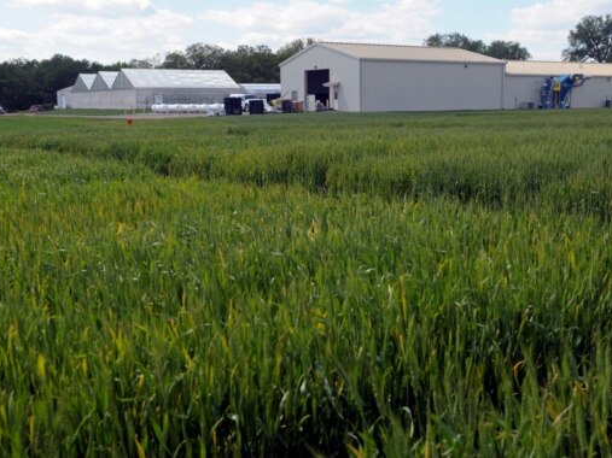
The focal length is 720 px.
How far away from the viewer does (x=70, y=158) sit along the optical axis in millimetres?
9653

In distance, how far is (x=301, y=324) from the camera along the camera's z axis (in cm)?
209

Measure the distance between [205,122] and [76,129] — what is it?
28.5ft

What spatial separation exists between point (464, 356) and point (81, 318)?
1194 millimetres

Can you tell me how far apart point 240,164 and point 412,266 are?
518cm

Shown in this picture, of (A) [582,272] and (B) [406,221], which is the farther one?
(B) [406,221]

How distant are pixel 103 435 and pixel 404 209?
2761mm

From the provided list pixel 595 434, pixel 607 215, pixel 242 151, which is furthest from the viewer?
pixel 242 151

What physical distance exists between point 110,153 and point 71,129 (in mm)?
9555

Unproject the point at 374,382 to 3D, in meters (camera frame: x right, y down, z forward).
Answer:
(0.17, 0.37, 1.75)

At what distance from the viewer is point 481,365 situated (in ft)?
6.53

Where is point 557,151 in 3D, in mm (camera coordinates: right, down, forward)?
(2528, -784, 7191)

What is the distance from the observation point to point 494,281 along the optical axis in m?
2.53

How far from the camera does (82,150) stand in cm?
1179

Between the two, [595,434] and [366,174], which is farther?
[366,174]

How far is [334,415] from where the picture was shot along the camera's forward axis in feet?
6.09

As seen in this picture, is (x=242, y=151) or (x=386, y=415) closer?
(x=386, y=415)

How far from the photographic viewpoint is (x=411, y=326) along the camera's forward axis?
78.8 inches

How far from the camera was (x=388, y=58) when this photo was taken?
1711 inches

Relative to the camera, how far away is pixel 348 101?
44.7 meters

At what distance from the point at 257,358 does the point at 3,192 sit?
16.4 feet

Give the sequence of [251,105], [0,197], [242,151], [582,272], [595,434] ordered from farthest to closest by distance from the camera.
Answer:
[251,105]
[242,151]
[0,197]
[582,272]
[595,434]

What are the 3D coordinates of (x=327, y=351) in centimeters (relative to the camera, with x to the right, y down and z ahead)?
(6, 32, 188)
